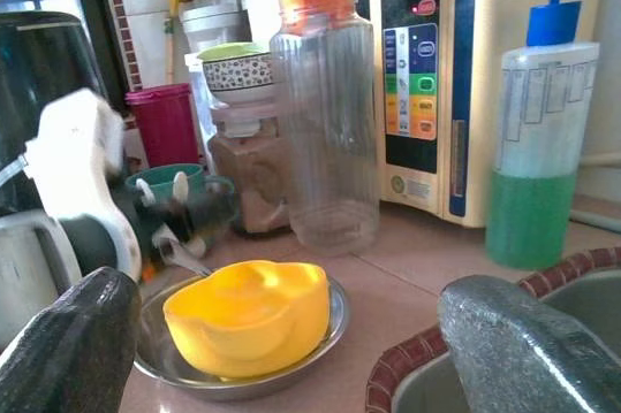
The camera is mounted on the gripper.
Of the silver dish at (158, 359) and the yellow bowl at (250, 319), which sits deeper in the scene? The silver dish
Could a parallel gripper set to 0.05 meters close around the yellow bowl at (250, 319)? No
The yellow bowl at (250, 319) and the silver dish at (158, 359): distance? 9.0 centimeters
